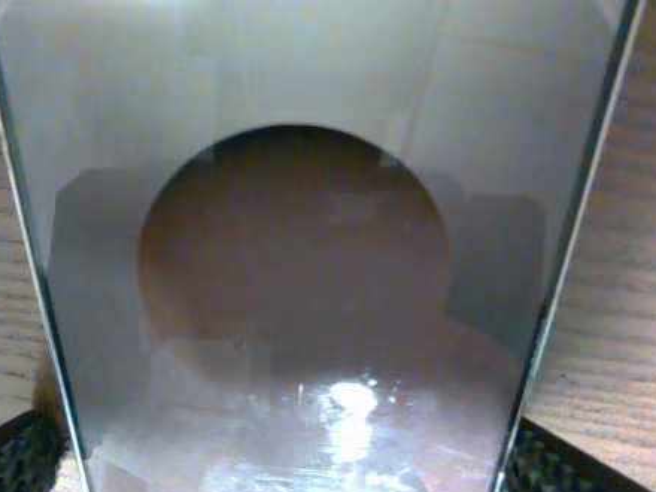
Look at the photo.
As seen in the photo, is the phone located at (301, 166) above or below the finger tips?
Above
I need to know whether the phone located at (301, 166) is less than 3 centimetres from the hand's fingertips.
No
